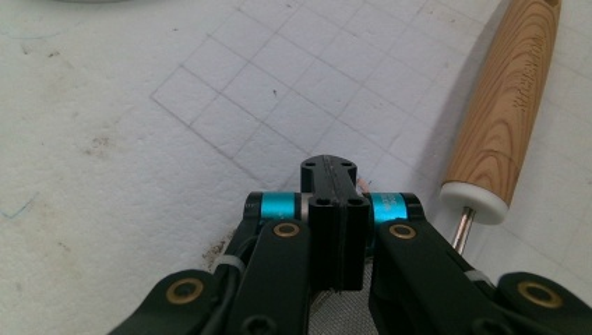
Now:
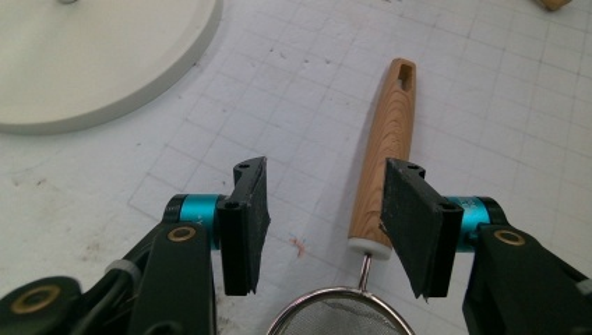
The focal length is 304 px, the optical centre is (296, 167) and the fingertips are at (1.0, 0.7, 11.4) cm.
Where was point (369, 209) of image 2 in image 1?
[484, 147]
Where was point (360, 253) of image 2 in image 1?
[458, 206]
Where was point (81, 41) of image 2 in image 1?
out of view
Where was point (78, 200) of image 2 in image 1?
[92, 82]
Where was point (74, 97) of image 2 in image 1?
out of view
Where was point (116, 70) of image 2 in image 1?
out of view
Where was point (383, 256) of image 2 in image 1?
[495, 215]
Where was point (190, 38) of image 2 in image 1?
out of view
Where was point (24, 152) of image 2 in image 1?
[40, 18]
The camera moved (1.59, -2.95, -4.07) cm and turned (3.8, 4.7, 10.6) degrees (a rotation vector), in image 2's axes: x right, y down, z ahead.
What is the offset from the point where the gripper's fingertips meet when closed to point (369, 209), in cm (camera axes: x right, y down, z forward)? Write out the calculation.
Match in image 1: (484, 147)
Lens distortion: small
With the camera's turn undone = (484, 147) rotated by (-3.8, -4.7, -10.6) degrees = (446, 137)
Parallax in x = 446 - 369 = 77 px
Pixels from centre = 446 - 296 = 150 px
Depth = (focal length * move right - pixels from centre * move ahead) / parallax = (304 * 1.59 - 150 * (-4.07)) / 77 = (483.36 - (-610.5)) / 77 = 1093.86 / 77 = 14.2 cm
Right of the camera = (x - centre x) * depth / focal length = (369 - 296) * 14.2 / 304 = 3.4 cm
Down from the camera = (y - centre y) * depth / focal length = (209 - 167) * 14.2 / 304 = 2.0 cm
Offset = (right, down, depth) - fingertips = (3.4, 2.0, 14.2) - (1.0, 0.7, 11.4) = (2.4, 1.3, 2.8) cm
Would closing now pinch that exact spot? no
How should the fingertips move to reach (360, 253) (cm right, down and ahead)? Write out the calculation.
Match in image 1: (458, 206)
Lens distortion: small
With the camera's turn undone = (458, 206) rotated by (-3.8, -4.7, -10.6) degrees = (434, 197)
Parallax in x = 434 - 360 = 74 px
Pixels from centre = 434 - 296 = 138 px
Depth = (focal length * move right - pixels from centre * move ahead) / parallax = (304 * 1.59 - 138 * (-4.07)) / 74 = (483.36 - (-561.66)) / 74 = 1045.02 / 74 = 14.1 cm
Right of the camera = (x - centre x) * depth / focal length = (360 - 296) * 14.1 / 304 = 3.0 cm
Down from the camera = (y - centre y) * depth / focal length = (253 - 167) * 14.1 / 304 = 4.0 cm
Offset = (right, down, depth) - fingertips = (3.0, 4.0, 14.1) - (1.0, 0.7, 11.4) = (2.0, 3.3, 2.7) cm
Would closing now pinch that exact spot? no
